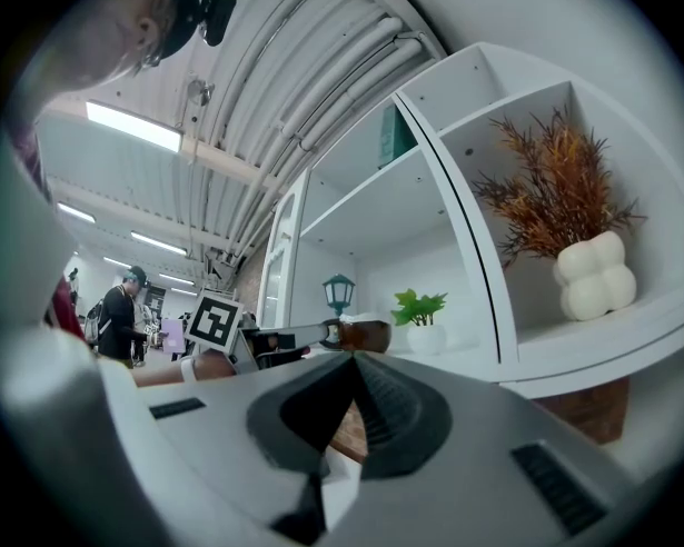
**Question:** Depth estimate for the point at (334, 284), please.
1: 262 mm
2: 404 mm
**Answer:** 2

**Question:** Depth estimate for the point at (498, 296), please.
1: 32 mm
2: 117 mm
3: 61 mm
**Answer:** 2

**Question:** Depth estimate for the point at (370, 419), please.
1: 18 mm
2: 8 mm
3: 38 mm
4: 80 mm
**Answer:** 4

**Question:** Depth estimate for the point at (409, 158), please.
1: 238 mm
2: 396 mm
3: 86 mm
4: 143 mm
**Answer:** 1

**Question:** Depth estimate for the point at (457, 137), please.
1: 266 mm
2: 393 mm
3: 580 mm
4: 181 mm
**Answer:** 4

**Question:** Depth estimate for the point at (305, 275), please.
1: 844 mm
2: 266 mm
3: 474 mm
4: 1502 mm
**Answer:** 3

